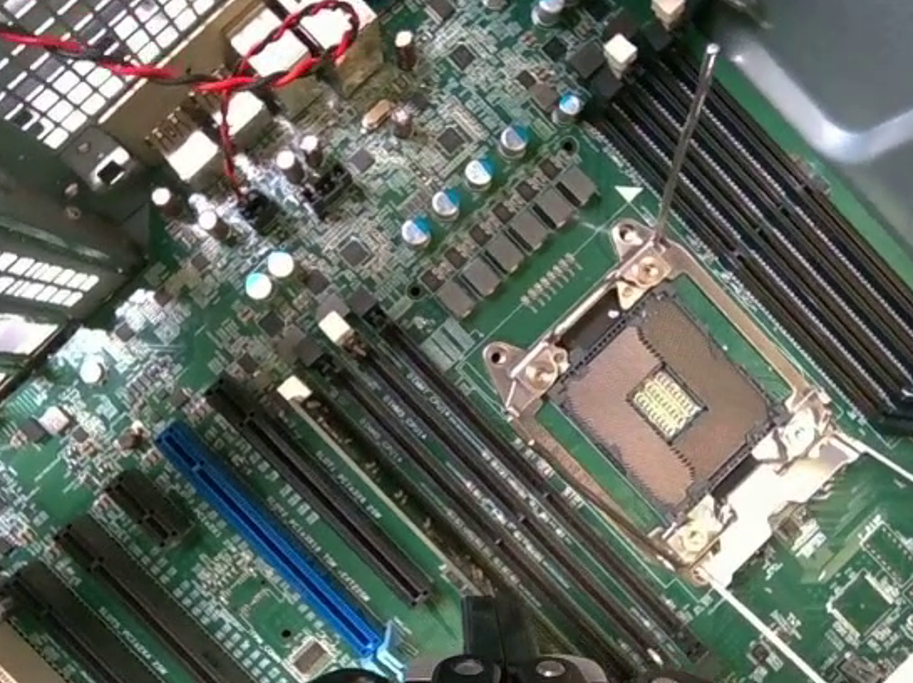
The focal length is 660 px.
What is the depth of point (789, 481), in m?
0.20
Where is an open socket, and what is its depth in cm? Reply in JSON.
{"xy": [674, 399], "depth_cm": 20.8}
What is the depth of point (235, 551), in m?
0.20
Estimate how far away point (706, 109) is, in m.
0.21
